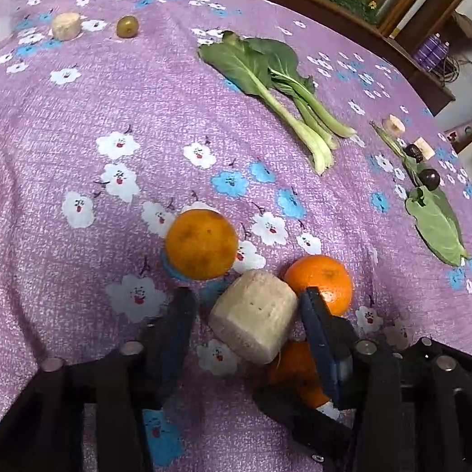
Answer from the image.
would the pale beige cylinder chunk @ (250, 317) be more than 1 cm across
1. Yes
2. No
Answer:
1
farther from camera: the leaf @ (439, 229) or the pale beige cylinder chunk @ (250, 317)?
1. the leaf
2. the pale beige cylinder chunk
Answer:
1
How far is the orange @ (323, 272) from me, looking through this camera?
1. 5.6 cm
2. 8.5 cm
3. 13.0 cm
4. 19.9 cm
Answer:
3
